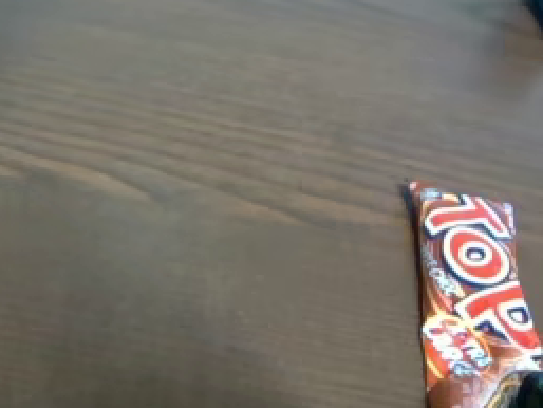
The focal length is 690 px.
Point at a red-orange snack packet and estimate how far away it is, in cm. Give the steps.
Pixel: (478, 337)
Edges: (426, 367), (539, 357)
Size in pixels = √((539 − 426)² + (367 − 357)²) = 113 px
True size ≈ 4.3 cm
Distance from the camera = focal length × true size / size in pixels = 690 × 4.3 / 113 = 26.3 cm
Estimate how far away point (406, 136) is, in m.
0.38
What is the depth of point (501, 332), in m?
0.27
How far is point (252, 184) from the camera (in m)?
0.34
